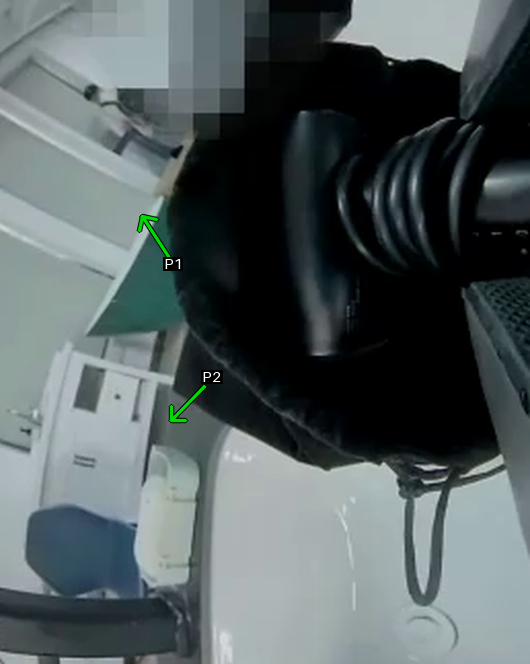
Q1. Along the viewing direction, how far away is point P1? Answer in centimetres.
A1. It's roughly 305.8 centimeters from the lens.

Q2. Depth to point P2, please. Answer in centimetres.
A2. 36.1 centimeters from the camera.

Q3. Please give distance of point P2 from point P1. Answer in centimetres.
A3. I get 319.6 centimeters.

